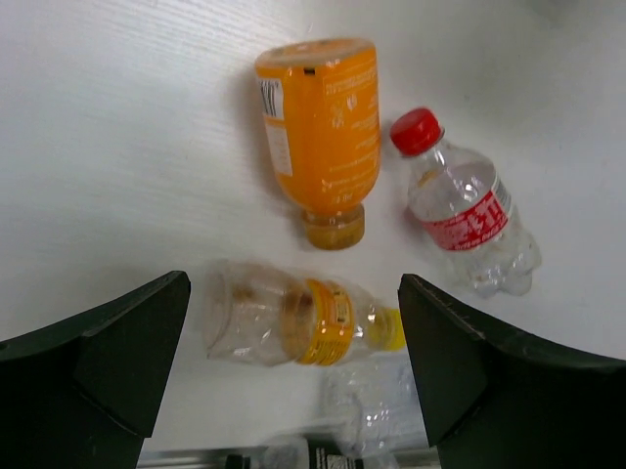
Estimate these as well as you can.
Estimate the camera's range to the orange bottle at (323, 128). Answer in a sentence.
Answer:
In camera coordinates, the orange bottle at (323, 128) has a depth of 18.6 cm.
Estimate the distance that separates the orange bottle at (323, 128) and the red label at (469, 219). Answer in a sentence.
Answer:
The distance separating the orange bottle at (323, 128) and the red label at (469, 219) is roughly 12.4 cm.
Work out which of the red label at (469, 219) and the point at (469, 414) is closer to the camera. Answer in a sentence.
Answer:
The red label at (469, 219) and the point at (469, 414) differ in depth, and the closer of them is the point at (469, 414).
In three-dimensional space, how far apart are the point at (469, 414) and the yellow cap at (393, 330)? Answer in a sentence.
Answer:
The direct distance between the point at (469, 414) and the yellow cap at (393, 330) works out to 19.1 cm.
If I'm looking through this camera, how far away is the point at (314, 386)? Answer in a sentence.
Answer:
The range from the camera to the point at (314, 386) is 30.8 cm.
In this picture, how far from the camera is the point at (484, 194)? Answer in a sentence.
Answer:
In camera coordinates, the point at (484, 194) has a depth of 24.5 cm.
